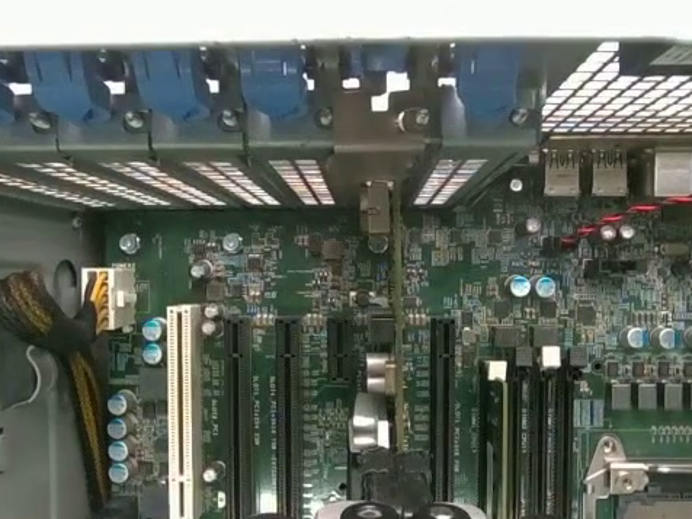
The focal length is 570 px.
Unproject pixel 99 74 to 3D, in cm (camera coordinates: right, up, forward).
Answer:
(-4.9, 3.6, 11.6)

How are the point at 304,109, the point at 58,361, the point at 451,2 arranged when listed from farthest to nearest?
the point at 58,361 → the point at 304,109 → the point at 451,2

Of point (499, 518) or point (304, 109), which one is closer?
point (304, 109)

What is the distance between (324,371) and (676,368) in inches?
5.56

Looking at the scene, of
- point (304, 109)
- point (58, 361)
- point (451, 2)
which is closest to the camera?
point (451, 2)

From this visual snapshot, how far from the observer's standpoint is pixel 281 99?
0.112 metres

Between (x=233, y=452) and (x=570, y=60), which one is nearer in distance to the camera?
(x=570, y=60)

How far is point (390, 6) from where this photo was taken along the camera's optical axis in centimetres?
8.1

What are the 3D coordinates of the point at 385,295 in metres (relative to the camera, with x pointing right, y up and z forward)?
(0.016, -0.015, 0.229)

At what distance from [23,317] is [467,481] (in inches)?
6.66

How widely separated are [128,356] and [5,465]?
63 millimetres

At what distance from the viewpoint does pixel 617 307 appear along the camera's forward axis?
0.225m

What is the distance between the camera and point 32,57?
108 millimetres

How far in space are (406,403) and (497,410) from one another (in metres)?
0.037

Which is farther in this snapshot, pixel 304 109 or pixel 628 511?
pixel 628 511

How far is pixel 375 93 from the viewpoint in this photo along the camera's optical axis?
0.397 feet

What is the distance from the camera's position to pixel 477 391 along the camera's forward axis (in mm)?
225

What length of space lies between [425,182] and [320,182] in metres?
0.030

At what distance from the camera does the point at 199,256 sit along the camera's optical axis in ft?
0.764

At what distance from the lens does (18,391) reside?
18.5cm

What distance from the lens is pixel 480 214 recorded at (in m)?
0.229

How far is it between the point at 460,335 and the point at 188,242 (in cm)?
11.5

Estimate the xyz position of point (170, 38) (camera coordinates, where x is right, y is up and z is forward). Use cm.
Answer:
(-2.5, 3.1, 8.2)
